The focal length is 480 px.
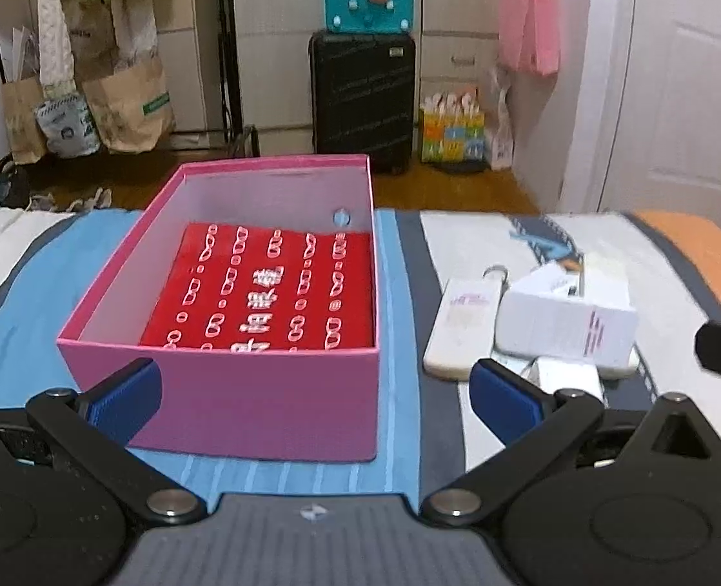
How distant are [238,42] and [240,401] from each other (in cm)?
162.0

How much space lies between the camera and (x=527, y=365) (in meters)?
0.393

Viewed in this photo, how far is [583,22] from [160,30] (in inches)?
58.93

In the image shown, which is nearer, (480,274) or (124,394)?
(124,394)

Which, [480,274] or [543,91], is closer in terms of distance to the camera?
[480,274]

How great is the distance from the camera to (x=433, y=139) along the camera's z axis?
5.825 ft

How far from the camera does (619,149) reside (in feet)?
4.235

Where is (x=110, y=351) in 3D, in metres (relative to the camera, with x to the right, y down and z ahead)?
(-0.147, 0.037, 0.259)

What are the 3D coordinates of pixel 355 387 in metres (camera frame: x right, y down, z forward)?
(-0.003, 0.053, 0.271)

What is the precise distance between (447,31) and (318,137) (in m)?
0.662

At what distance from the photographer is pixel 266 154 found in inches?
71.94

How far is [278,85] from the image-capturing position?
5.439 feet

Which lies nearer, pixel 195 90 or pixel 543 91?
pixel 543 91

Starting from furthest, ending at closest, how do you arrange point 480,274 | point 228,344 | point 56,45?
point 56,45
point 480,274
point 228,344

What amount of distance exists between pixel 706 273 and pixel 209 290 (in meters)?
0.585

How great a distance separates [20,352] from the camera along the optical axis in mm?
392

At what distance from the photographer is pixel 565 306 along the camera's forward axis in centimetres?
37.8

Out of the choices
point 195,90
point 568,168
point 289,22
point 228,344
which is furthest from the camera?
point 195,90

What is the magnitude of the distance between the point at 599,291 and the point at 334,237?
281 millimetres

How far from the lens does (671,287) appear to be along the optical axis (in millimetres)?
484

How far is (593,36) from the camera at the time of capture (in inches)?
43.17

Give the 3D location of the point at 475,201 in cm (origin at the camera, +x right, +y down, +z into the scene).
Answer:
(40.1, -31.1, 161.8)

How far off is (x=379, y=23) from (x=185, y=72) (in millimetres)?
784
